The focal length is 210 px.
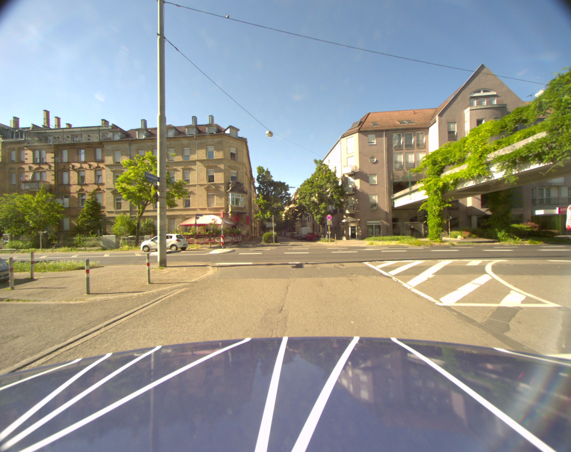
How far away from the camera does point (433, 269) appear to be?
7738 mm

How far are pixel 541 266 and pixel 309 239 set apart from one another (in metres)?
27.7

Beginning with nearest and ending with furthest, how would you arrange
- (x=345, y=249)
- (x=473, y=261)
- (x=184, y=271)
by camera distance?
1. (x=184, y=271)
2. (x=473, y=261)
3. (x=345, y=249)

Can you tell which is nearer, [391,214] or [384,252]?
[384,252]

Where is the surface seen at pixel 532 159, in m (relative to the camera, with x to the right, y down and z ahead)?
(13.54, -3.64, 11.61)

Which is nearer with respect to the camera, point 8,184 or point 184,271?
point 184,271

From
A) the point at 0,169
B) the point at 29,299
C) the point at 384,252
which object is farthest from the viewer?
the point at 0,169

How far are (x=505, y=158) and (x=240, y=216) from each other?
28.5 m

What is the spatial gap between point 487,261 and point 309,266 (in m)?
7.92

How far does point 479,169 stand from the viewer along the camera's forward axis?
1463 cm

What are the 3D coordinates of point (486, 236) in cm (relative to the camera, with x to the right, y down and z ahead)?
(2179, 115, 2278)

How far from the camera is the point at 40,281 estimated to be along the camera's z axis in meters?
7.30

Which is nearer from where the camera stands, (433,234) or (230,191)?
(433,234)

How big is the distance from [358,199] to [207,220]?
67.8 ft

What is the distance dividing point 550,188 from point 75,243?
6150 centimetres

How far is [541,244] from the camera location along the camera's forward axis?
17504 millimetres

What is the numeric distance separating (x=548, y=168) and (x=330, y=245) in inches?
569

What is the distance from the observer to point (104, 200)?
3262 cm

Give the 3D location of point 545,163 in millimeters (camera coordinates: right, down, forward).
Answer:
(13285, -3188, 10815)

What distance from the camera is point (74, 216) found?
32968mm

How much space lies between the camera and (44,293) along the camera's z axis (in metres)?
5.97

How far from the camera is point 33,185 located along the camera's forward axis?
3216 centimetres

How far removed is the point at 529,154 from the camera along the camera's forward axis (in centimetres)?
1124
